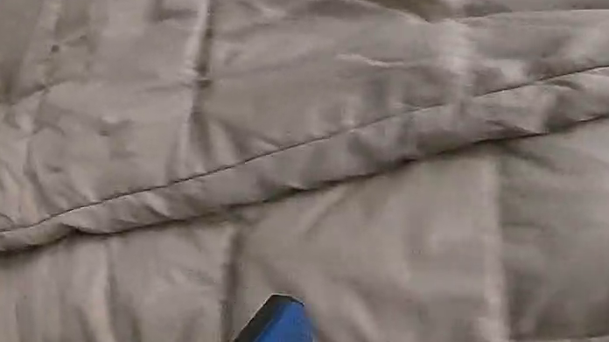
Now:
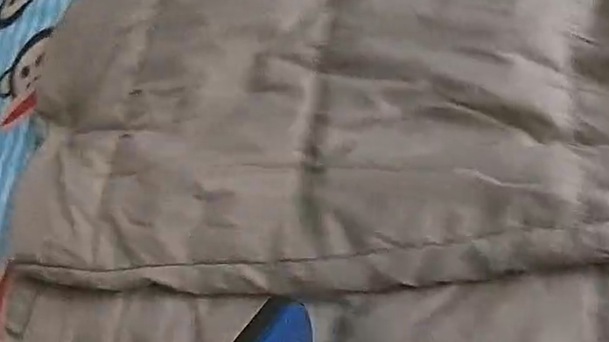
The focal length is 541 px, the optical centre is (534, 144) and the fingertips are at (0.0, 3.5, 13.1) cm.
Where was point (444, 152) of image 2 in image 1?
[327, 45]
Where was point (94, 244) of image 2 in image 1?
[19, 202]
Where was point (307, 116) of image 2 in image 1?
[199, 35]
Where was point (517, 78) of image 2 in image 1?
out of view
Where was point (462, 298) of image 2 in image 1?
[351, 196]
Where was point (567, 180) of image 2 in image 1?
[455, 53]
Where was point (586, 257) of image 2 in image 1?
[478, 132]
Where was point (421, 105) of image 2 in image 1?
[304, 1]
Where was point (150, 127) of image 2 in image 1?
[66, 79]
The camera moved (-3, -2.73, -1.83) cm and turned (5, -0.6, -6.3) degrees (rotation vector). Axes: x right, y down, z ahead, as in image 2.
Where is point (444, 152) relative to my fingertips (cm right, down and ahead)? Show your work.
Match in image 1: (327, 45)
Lens distortion: too large to triangulate
Estimated depth ≈ 17.6 cm
Right of the camera = (x − centre x) × depth / focal length = (444 − 534) × 17.6 / 541 = -2.9 cm
Down from the camera = (y − centre y) × depth / focal length = (152 − 144) × 17.6 / 541 = 0.3 cm
Offset = (right, down, depth) − fingertips = (-2.9, 0.3, 17.6) − (0.0, 3.5, 13.1) = (-2.9, -3.2, 4.5) cm
Between the fingers? no
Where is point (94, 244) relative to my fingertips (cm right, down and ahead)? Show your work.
Match in image 1: (19, 202)
Lens distortion: too large to triangulate
Estimated depth ≈ 16.2 cm
Right of the camera ≈ -17.8 cm
Down from the camera ≈ 4.1 cm
Offset = (right, down, depth) − fingertips = (-17.8, 4.1, 16.2) − (0.0, 3.5, 13.1) = (-17.8, 0.6, 3.1) cm
Between the fingers? no
